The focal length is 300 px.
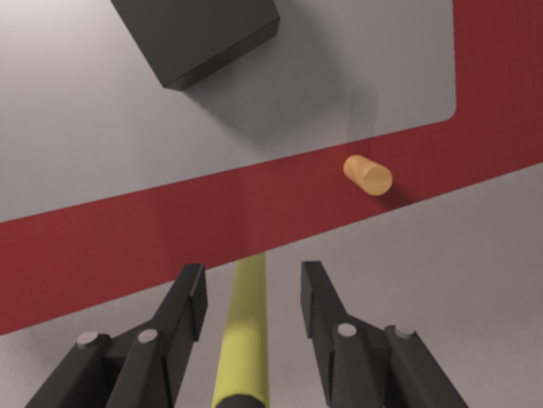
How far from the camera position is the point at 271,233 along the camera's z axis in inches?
15.50

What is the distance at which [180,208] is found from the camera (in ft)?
1.25

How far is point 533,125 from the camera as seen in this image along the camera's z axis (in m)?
0.36

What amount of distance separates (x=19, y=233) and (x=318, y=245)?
1.04 metres

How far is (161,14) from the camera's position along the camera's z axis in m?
0.26

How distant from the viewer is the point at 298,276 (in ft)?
4.32

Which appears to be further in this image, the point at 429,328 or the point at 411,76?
the point at 429,328

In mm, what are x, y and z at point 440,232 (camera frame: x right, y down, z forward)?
(713, 120, 1275)

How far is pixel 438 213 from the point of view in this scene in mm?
1250

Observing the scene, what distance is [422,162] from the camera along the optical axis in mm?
372

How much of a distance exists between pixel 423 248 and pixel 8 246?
1.35 metres

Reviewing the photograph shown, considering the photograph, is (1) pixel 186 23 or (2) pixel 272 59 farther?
(2) pixel 272 59

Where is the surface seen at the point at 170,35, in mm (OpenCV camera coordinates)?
(-87, -145, 260)

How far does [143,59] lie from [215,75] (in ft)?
0.25

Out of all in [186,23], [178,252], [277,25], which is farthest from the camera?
[178,252]

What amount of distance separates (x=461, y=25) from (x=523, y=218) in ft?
4.24

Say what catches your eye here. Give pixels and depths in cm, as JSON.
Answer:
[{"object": "cylinder", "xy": [368, 174], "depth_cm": 29.9}, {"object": "box", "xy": [196, 34], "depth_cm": 26.1}]

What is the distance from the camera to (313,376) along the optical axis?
148.7cm
